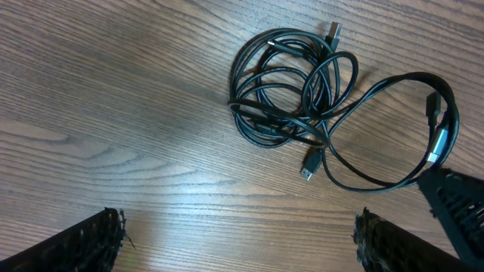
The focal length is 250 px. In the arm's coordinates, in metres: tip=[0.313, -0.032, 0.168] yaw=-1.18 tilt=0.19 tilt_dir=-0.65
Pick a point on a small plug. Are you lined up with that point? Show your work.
Small plug: pixel (314, 157)
Going straight down, the gripper lands at: (214, 109)
Gap right in the picture ≈ 0.117 m
Gap up in the picture ≈ -0.061 m
Picture right, in the arm's axes = (cos(yaw), sin(yaw)) = (cos(-1.18), sin(-1.18)) = (0.381, -0.925)
Picture up, in the arm's axes = (-sin(yaw), cos(yaw)) = (0.925, 0.381)
Move = gap right · picture right + gap up · picture up = 0.117 · (0.381, -0.925) + (-0.061) · (0.925, 0.381) = (-0.012, -0.131) m
Goal = tip + move = (0.313, -0.032) + (-0.012, -0.131) = (0.301, -0.163) m
Distance to move = √((-0.012)² + (-0.131)²) = 0.132 m
Lined up (within 0.02 m)? 0.132 ≥ 0.02, so no
